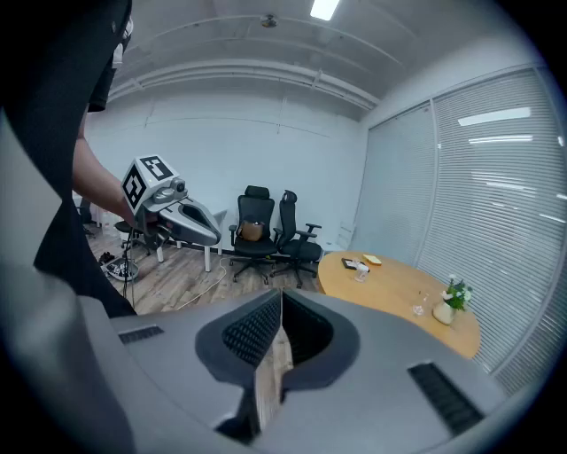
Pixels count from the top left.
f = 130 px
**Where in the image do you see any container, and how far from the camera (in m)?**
(361, 271), 0.58 m

